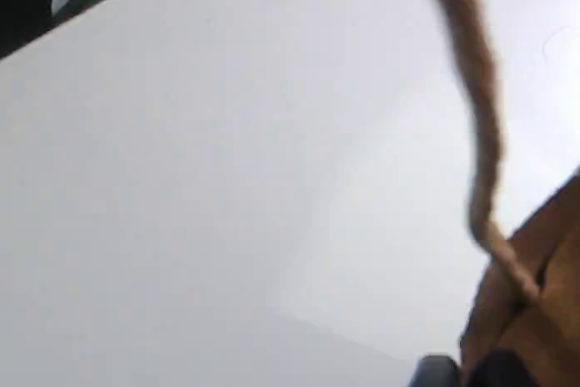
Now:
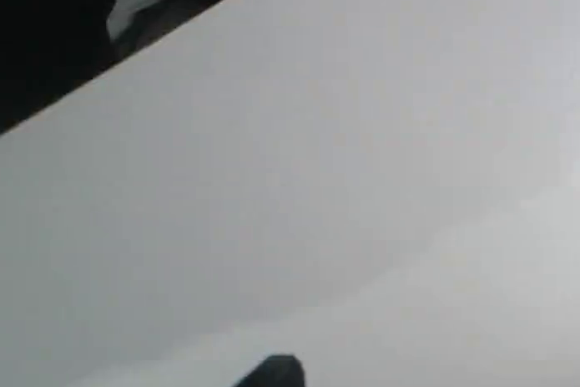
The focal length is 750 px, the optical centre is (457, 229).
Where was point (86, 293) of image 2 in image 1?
[5, 284]
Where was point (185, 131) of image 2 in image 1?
[115, 110]
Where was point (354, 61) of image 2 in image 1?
[298, 38]
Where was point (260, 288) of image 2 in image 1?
[197, 278]
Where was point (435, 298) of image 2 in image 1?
[384, 287]
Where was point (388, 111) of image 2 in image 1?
[335, 91]
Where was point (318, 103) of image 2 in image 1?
[260, 81]
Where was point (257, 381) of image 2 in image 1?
on the gripper
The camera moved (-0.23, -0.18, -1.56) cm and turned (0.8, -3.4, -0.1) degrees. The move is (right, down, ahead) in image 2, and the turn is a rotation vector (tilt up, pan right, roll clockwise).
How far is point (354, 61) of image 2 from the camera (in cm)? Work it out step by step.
Match in image 1: (298, 38)
Lens distortion: small
Corrected for the turn = (298, 38) rotated by (-0.8, 3.4, 0.1) degrees = (345, 51)
Shift in y = 51 - 61 = -10 px
Pixels from centre = 51 - 229 = -178 px
Depth = (focal length * move down - pixels from centre * move ahead) / shift = (750 * (-0.18) - (-178) * (-1.56)) / (-10) = (-135 - 277.68) / (-10) = -412.68 / (-10) = 41.3 cm
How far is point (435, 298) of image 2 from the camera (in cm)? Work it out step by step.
Match in image 1: (384, 287)
Lens distortion: small
Corrected for the turn = (384, 287) rotated by (-0.8, 3.4, 0.1) degrees = (429, 297)
Shift in x = 429 - 435 = -6 px, too small to triangulate
Depth: about 37.6 cm
